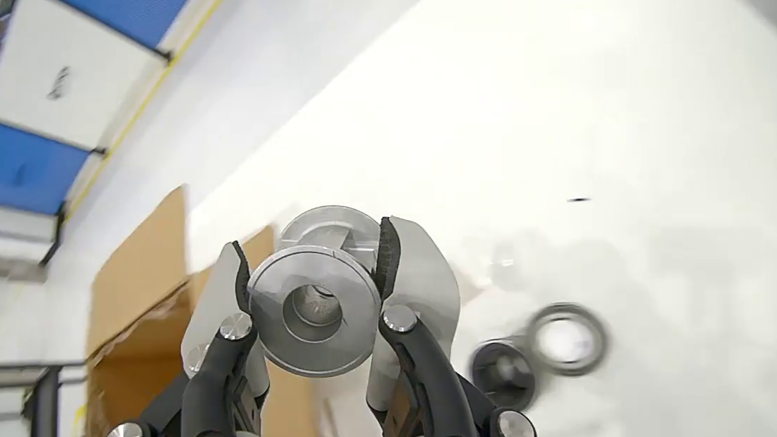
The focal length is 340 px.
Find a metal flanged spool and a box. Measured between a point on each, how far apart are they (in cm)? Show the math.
Metal flanged spool: at (314, 295), depth ≈ 11.3 cm
Box: at (144, 293), depth ≈ 39.7 cm
Difference in the image plane ≈ 23.8 cm
Depth difference = 39.7 - 11.3 = 28.4 cm
Straight-line distance = sqrt(difference in the image plane^2 + depth difference^2) = sqrt(23.8^2 + 28.4^2) = 37.1 cm
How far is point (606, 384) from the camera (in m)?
0.250
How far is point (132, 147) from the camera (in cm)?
295.3
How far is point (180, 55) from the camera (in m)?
2.681
